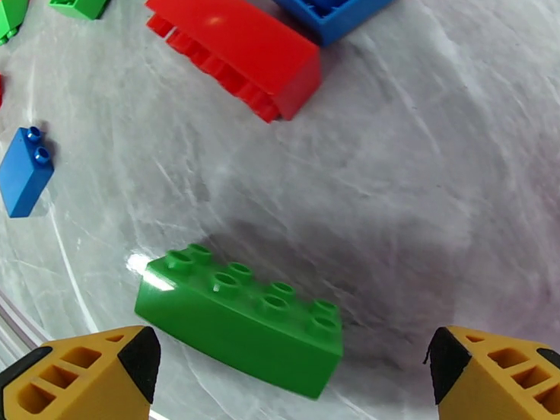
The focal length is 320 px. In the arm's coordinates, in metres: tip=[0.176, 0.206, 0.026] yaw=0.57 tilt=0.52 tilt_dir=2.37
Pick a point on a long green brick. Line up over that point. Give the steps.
Long green brick: pixel (238, 326)
Where the gripper would land: (299, 350)
Gap right in the image ≈ -0.015 m
Gap up in the image ≈ 0.012 m
Image right, in the arm's axes = (cos(yaw), sin(yaw)) = (cos(0.57), sin(0.57)) = (0.842, 0.540)
Image up, in the arm's axes = (-sin(yaw), cos(yaw)) = (-0.540, 0.842)
Move = gap right × image right + gap up × image up = -0.015 × (0.842, 0.540) + 0.012 × (-0.540, 0.842) = (-0.019, 0.002) m
Target = tip + move = (0.176, 0.206) + (-0.019, 0.002) = (0.157, 0.208) m
Length of the move = √((-0.019)² + 0.002²) = 0.019 m
Lined up before the move (within 0.02 m)? 0.019 < 0.02, so yes
